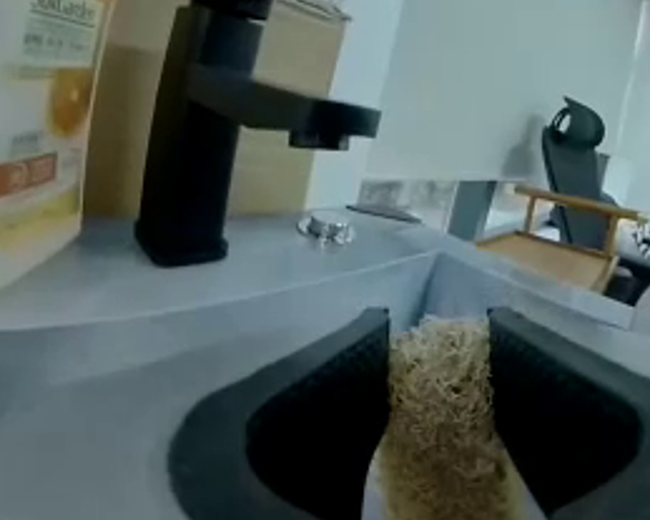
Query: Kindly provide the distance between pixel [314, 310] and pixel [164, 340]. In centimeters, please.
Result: 9.5
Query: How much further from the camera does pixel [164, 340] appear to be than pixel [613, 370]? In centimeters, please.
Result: 13.7
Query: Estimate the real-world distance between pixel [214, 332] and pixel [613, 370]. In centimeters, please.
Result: 19.1
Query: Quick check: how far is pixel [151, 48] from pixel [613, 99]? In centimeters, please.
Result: 288.9
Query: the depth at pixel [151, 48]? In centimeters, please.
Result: 25.0
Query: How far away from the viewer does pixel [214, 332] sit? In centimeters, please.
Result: 21.7
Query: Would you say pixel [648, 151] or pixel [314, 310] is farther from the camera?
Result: pixel [648, 151]
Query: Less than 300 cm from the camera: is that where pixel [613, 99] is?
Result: yes
